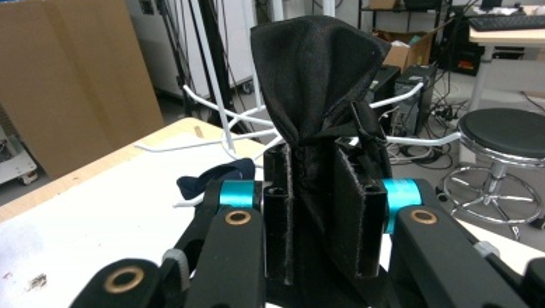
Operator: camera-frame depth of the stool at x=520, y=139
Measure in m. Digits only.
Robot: 0.911
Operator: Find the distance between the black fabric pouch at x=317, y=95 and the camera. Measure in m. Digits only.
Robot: 0.101
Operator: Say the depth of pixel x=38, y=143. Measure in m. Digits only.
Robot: 1.665
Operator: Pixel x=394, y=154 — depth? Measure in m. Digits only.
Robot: 1.629
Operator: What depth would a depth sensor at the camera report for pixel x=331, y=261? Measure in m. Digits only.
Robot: 0.096
